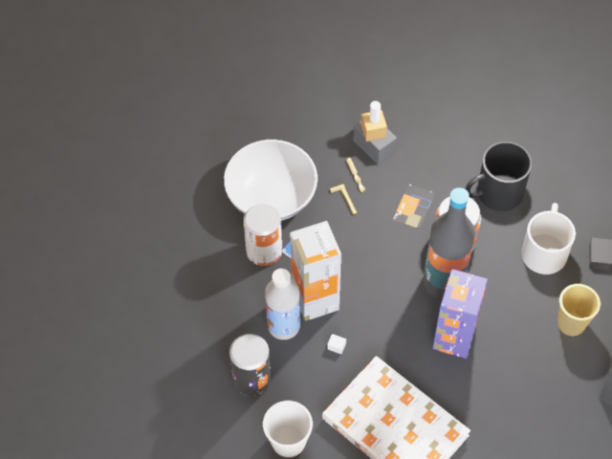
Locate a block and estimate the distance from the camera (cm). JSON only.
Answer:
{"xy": [337, 343], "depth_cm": 230.2}

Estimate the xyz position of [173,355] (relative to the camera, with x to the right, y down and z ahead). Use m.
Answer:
(-0.237, 0.225, 2.313)

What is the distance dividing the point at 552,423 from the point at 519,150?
20.31 inches

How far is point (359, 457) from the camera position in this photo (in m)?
2.215

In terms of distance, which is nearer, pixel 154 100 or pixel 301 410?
pixel 301 410

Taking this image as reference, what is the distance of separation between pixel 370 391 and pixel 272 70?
0.740m

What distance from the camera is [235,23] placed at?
2.694 m

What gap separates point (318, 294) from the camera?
2273mm

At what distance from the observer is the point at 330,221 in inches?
96.51

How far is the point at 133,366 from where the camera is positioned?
2.303 meters

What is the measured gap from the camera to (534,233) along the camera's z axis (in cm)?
241.8

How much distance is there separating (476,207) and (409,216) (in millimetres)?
160

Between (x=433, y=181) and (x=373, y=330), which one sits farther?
(x=433, y=181)

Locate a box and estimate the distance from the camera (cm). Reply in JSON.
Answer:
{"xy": [316, 270], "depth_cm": 219.2}

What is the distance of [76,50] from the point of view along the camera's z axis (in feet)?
8.730

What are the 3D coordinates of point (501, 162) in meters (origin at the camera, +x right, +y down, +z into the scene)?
(0.374, -0.129, 2.471)

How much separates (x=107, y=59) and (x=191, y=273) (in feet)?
1.758

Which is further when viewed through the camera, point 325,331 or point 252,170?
point 252,170

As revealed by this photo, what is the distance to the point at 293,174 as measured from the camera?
8.171 feet
